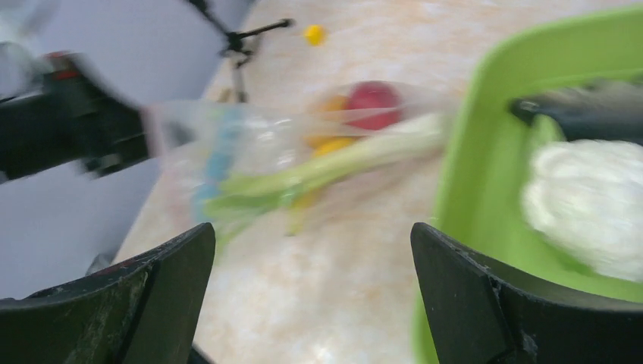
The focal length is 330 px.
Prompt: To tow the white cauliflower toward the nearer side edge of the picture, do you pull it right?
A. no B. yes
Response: B.

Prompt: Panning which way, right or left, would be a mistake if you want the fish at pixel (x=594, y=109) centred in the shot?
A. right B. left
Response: B.

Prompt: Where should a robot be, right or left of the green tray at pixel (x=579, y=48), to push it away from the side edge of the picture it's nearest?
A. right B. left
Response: A.

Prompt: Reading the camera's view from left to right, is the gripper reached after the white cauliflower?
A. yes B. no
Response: B.

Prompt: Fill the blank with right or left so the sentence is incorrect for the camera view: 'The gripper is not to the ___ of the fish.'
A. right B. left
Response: B.

